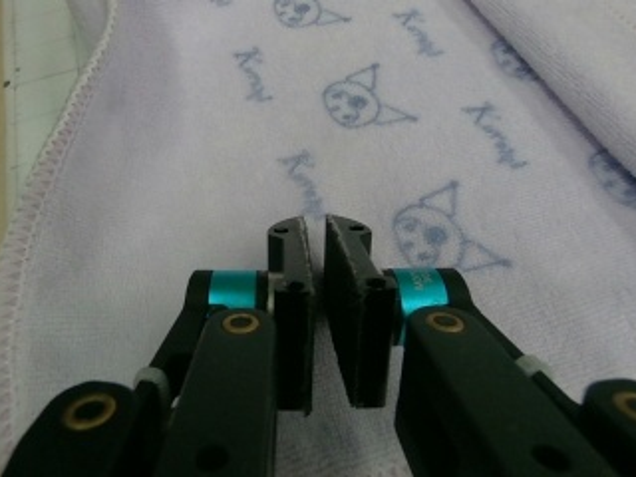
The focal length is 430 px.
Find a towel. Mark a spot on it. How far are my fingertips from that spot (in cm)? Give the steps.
Where the fingertips would meet: at (303, 263), depth ≈ 11.2 cm
Towel: at (263, 112), depth ≈ 13.9 cm
Ahead = object depth - fingertip depth = 13.9 - 11.2 = 2.7 cm
Right of the fingertips ≈ -1.1 cm
Down from the fingertips ≈ -4.7 cm
Total distance = √(ahead² + right² + down²) = √(2.7² + (-1.1)² + (-4.7)²) = 5.5 cm
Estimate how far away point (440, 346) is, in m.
0.06
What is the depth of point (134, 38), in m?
0.16
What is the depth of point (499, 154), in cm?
12.5
